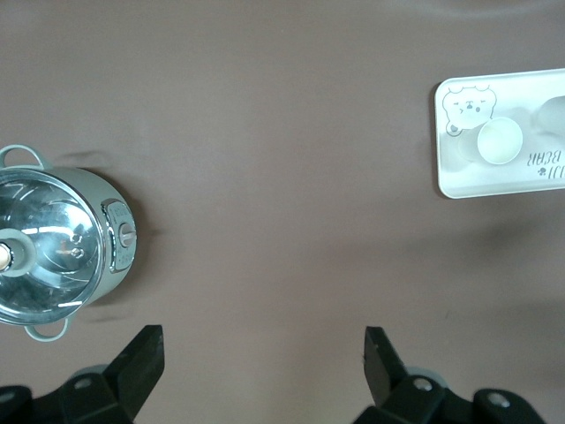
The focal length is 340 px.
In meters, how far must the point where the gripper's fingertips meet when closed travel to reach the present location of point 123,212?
0.501

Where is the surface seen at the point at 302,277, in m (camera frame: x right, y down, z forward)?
(0.033, 0.120, 0.665)

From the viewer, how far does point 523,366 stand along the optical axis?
695mm

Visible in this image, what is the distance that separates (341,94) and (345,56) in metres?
0.067

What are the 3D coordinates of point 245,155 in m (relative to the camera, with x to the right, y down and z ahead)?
(-0.074, -0.113, 0.638)

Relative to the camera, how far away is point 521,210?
662 mm

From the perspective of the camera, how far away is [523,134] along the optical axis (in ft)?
2.120

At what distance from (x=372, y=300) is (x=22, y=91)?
76.2cm

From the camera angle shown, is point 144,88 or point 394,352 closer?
point 394,352

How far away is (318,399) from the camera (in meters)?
0.692

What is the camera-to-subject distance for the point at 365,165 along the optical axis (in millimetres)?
646

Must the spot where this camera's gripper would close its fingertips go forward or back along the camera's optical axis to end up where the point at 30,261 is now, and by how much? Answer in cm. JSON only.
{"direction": "forward", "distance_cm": 32.3}

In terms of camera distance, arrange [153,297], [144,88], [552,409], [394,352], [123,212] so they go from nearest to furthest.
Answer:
[394,352]
[123,212]
[144,88]
[153,297]
[552,409]

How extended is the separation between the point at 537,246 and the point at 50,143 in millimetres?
953

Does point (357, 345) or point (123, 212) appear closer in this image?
point (123, 212)

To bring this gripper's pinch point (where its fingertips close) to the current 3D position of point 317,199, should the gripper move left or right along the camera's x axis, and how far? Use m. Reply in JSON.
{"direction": "right", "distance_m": 0.071}

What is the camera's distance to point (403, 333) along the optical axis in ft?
2.236

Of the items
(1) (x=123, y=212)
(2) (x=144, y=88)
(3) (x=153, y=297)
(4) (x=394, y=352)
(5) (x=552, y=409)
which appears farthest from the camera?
(5) (x=552, y=409)

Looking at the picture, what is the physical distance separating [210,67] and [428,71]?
0.403 m

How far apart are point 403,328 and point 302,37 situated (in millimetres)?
589

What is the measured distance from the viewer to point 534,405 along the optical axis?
27.73 inches

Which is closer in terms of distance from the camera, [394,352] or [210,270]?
[394,352]

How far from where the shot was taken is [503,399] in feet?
0.308

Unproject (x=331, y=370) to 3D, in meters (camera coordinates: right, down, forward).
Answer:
(0.093, 0.311, 0.686)

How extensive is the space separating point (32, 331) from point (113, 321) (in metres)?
0.140

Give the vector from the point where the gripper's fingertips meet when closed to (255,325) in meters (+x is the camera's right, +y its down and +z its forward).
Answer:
(-0.048, 0.153, 0.508)

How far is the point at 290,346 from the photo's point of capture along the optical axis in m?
0.679
